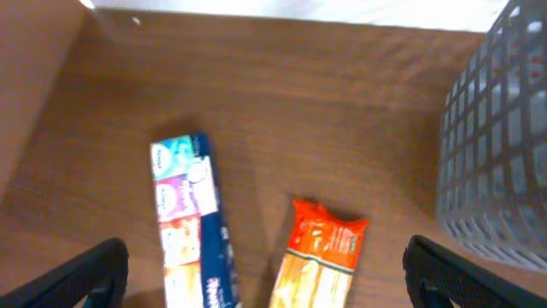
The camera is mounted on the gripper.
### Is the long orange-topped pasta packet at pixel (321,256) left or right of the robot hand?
Should be right.

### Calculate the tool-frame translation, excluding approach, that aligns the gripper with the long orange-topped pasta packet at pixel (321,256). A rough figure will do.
It's 6 cm right and 18 cm down in the gripper's frame.

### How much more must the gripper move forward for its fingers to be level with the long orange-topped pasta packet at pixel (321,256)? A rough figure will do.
That'd be 17 cm.

